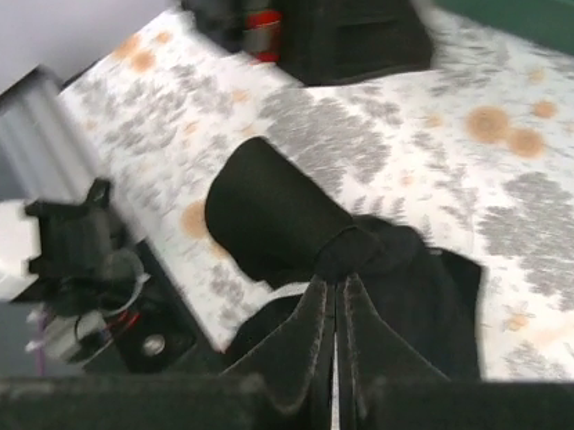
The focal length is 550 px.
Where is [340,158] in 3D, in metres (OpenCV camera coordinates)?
(0.055, -0.057, 0.543)

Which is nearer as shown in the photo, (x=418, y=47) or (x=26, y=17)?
(x=418, y=47)

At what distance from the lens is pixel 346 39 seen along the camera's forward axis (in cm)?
20.9

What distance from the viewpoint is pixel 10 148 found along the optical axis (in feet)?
2.233

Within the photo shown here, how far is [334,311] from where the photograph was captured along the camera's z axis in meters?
0.112

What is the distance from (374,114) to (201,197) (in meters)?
0.198

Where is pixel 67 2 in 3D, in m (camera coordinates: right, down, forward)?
(-0.253, -0.246, 0.652)

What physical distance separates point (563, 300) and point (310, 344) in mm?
419

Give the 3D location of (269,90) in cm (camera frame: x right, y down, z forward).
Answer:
(-1.8, -13.5, 59.4)

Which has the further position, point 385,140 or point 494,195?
point 385,140

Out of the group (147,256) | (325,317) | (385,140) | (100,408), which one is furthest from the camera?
(147,256)

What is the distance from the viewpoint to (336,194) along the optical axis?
1.749 ft

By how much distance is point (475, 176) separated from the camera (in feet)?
1.624

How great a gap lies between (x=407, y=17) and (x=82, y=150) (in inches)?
20.13

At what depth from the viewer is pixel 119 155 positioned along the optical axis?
0.628 m

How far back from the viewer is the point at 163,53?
2.149 ft

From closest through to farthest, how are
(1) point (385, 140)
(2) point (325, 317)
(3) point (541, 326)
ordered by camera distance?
(2) point (325, 317) → (3) point (541, 326) → (1) point (385, 140)

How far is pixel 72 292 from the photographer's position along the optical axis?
456mm

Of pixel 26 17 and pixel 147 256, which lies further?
pixel 26 17

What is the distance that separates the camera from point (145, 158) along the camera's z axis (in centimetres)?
61.5

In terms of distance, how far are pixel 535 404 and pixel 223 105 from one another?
0.595 metres

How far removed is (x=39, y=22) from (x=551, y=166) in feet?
1.911

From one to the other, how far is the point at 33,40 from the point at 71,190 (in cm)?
19.0
